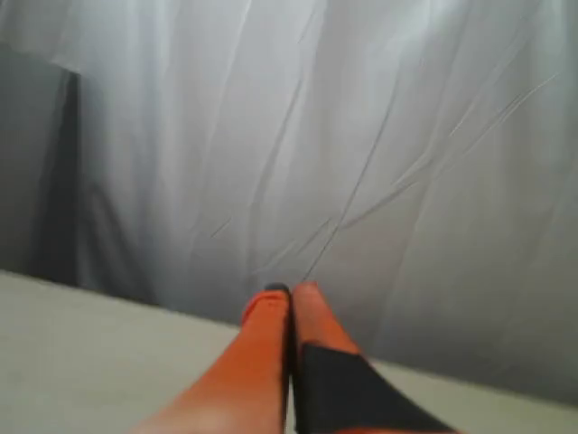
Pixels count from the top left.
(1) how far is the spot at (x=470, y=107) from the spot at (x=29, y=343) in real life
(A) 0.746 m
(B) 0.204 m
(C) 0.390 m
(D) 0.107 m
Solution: A
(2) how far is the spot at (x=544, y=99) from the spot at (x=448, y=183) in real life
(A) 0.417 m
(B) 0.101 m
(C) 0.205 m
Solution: C
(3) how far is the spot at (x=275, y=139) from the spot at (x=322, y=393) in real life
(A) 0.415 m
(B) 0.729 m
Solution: B
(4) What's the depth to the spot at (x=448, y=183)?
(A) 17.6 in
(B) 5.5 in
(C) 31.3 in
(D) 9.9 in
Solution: C
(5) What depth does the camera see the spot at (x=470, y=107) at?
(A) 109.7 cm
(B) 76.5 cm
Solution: B
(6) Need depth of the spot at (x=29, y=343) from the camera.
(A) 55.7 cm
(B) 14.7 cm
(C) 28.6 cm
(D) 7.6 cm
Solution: A
